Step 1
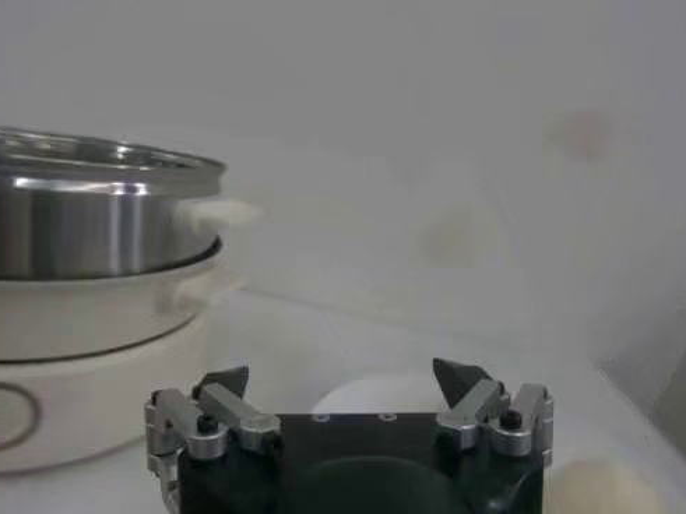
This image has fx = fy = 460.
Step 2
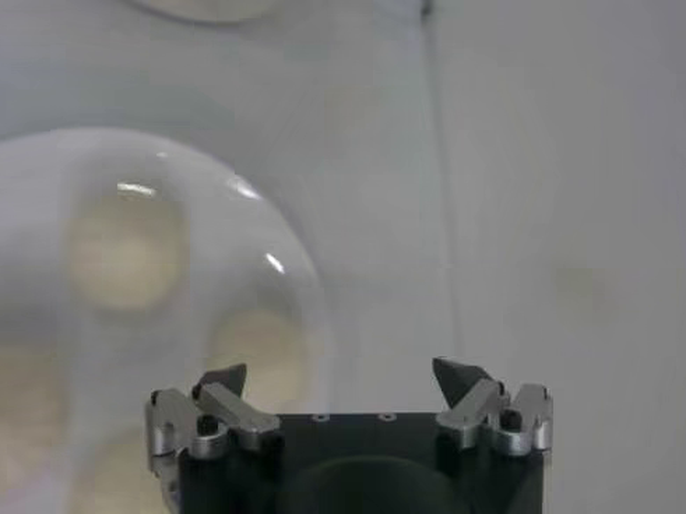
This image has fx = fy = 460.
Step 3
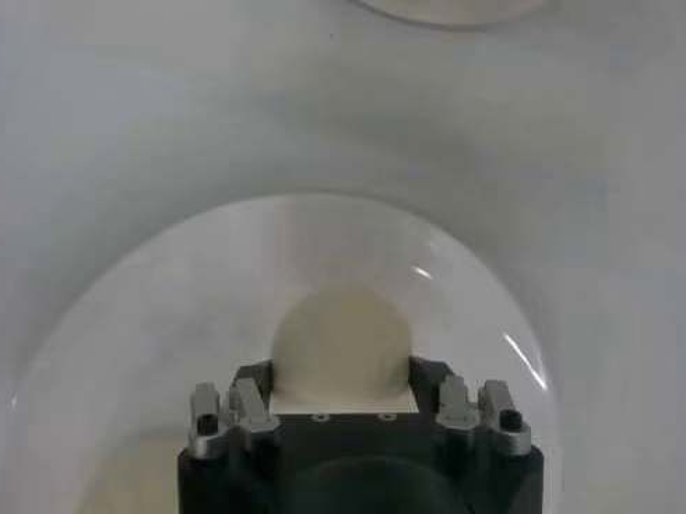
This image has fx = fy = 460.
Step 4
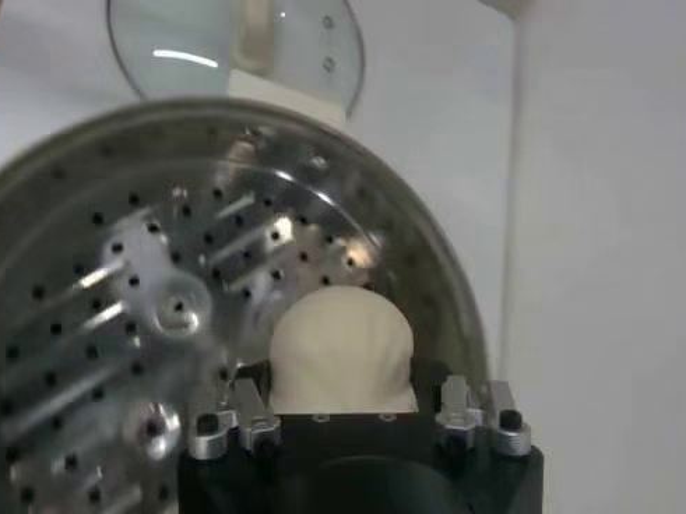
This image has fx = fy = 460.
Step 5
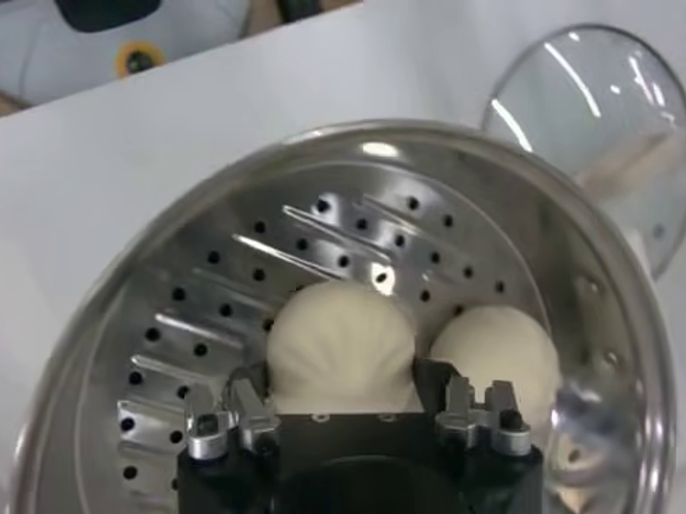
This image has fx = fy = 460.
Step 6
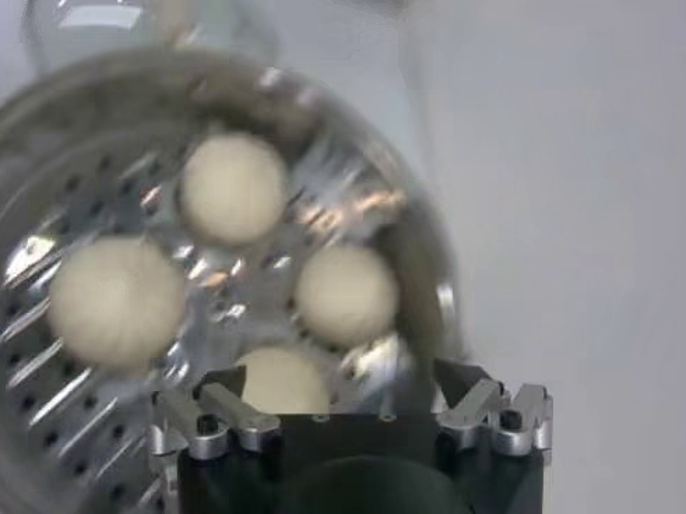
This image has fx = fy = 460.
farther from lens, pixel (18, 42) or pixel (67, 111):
Pixel (18, 42).
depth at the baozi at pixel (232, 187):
30.0 cm.
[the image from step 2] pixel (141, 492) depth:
29.7 cm.
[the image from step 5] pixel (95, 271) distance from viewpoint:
34.6 cm.
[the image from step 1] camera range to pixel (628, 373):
66.6 cm.
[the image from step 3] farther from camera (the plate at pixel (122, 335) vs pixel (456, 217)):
Pixel (456, 217).
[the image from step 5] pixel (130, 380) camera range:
21.6 cm.
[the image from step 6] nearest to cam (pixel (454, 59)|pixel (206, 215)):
Pixel (206, 215).
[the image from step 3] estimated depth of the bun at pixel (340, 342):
22.2 cm.
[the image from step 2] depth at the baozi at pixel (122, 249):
31.6 cm.
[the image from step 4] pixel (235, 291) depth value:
30.1 cm.
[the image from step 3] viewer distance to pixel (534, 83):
31.2 cm.
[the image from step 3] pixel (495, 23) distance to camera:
30.5 cm.
